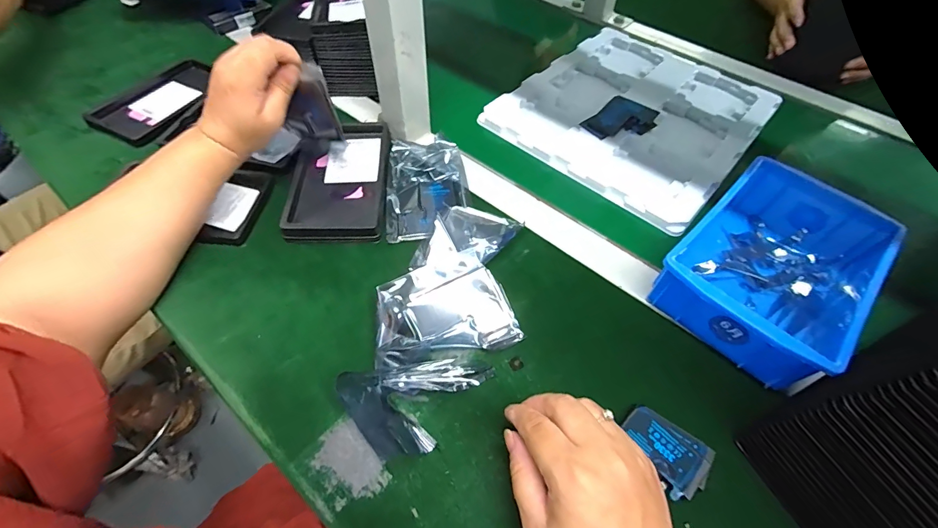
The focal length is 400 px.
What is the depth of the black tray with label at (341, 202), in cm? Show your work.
Edge pixels: (345, 124), (345, 241)
Physical span ≈ 12.4 cm
Span in the image = 241 - 124 = 117 px
Depth = focal length * physical span / span in the image = 400 * 12.4 / 117 = 42.4 cm
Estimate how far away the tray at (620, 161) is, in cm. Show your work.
Edge pixels: (500, 95), (700, 211)
Physical span ≈ 30.2 cm
Span in the image = sqrt((700 - 500)^2 + (211 - 95)^2) = 231 px
Depth = focal length * physical span / span in the image = 400 * 30.2 / 231 = 52.3 cm
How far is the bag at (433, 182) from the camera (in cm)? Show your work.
Edge pixels: (411, 141), (411, 241)
Physical span ≈ 10.6 cm
Span in the image = 241 - 141 = 100 px
Depth = focal length * physical span / span in the image = 400 * 10.6 / 100 = 42.4 cm
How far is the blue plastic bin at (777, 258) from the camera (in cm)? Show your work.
Edge pixels: (666, 255), (856, 347)
Physical span ≈ 18.7 cm
Span in the image = sqrt((856 - 666)^2 + (347 - 255)^2) = 211 px
Depth = focal length * physical span / span in the image = 400 * 18.7 / 211 = 35.5 cm
